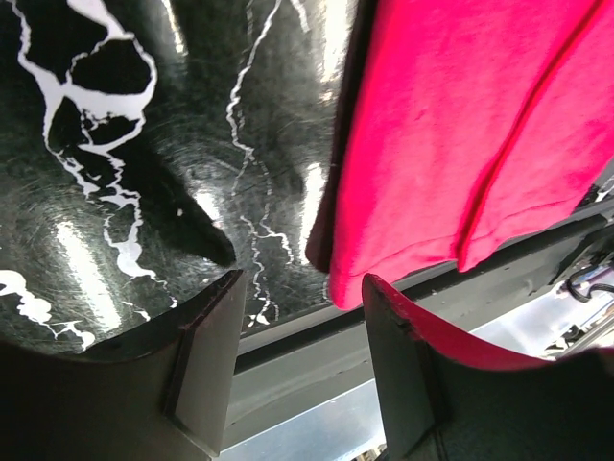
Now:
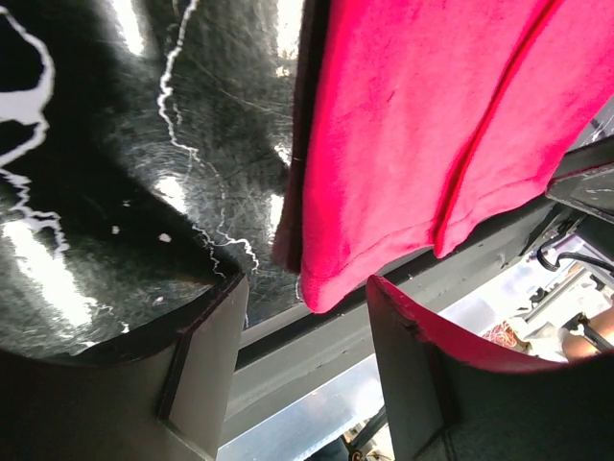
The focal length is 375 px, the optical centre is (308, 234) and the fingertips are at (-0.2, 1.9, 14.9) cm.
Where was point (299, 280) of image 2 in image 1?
[328, 278]
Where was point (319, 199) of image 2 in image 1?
[350, 202]
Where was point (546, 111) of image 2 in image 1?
[571, 139]
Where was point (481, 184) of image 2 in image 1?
[505, 204]
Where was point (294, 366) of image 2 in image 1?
[315, 368]
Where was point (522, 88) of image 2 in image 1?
[545, 115]
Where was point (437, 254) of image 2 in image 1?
[460, 268]
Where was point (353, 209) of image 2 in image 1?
[380, 215]
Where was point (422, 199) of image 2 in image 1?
[447, 213]
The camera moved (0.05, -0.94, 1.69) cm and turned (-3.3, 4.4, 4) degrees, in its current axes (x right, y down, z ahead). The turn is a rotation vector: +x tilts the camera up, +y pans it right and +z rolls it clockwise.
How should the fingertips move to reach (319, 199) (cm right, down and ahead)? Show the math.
Same point in image 1: (350, 202)
Lens distortion: small
Corrected for the turn = (350, 202) rotated by (3.3, -4.4, -4) degrees = (318, 178)
Shift in y = 178 − 199 = -21 px
Pixels from centre = 178 − 234 = -56 px
Depth = (focal length × move down − pixels from centre × move ahead) / shift = (375 × (-0.94) − (-56) × 1.69) / (-21) = (-352.5 − (-94.64)) / (-21) = -257.86 / (-21) = 12.3 cm
Right of the camera = (x − centre x) × depth / focal length = (319 − 308) × 12.3 / 375 = 0.4 cm
Down from the camera = (y − centre y) × depth / focal length = (199 − 234) × 12.3 / 375 = -1.1 cm
Offset = (right, down, depth) − fingertips = (0.4, -1.1, 12.3) − (-0.2, 1.9, 14.9) = (0.6, -3.0, -2.6) cm
Between the fingers? no
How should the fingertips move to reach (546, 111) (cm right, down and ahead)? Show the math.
Same point in image 1: (571, 139)
Lens distortion: small
Corrected for the turn = (571, 139) rotated by (3.3, -4.4, -4) degrees = (527, 104)
Shift in x = 527 − 546 = -19 px
Pixels from centre = 527 − 308 = 219 px
Depth = (focal length × move right − pixels from centre × move ahead) / shift = (375 × 0.05 − 219 × 1.69) / (-19) = (18.75 − 370.11) / (-19) = -351.36 / (-19) = 18.5 cm
Right of the camera ≈ 11.9 cm
Down from the camera ≈ -6.1 cm
Offset = (right, down, depth) − fingertips = (11.9, -6.1, 18.5) − (-0.2, 1.9, 14.9) = (12.1, -8.0, 3.6) cm
Between the fingers? no
